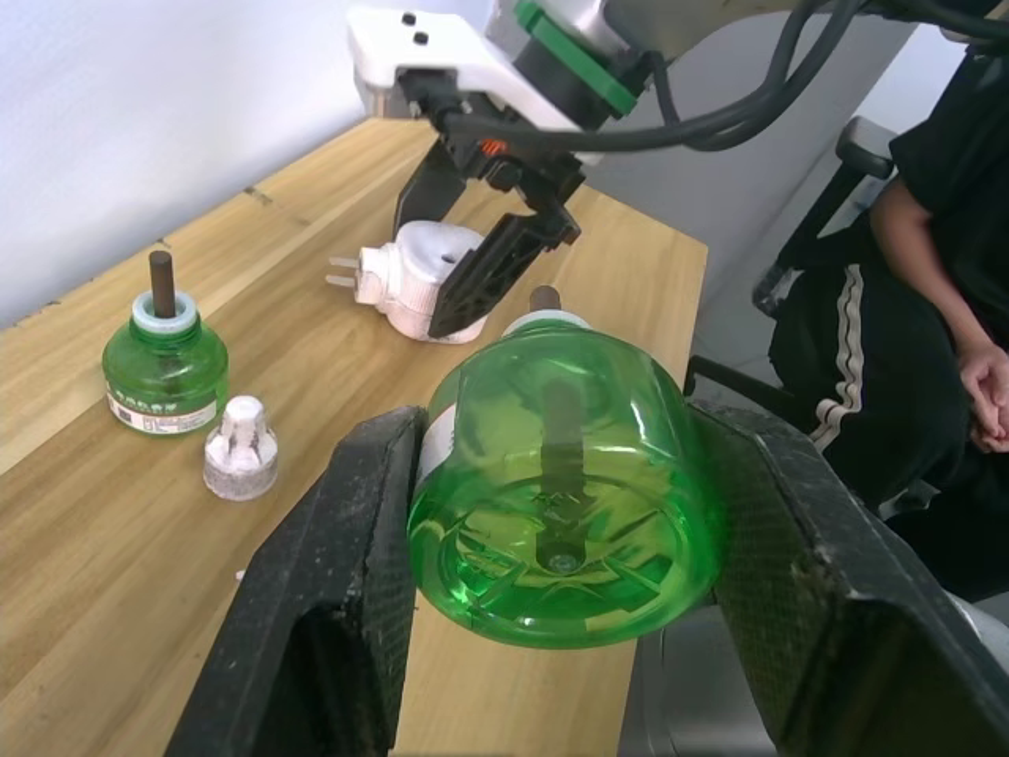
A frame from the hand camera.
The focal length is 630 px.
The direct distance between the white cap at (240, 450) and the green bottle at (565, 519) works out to 19 centimetres.
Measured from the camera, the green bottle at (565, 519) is 8 centimetres away.
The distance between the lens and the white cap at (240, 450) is 24 centimetres.
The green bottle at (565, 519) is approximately 4 centimetres in width.
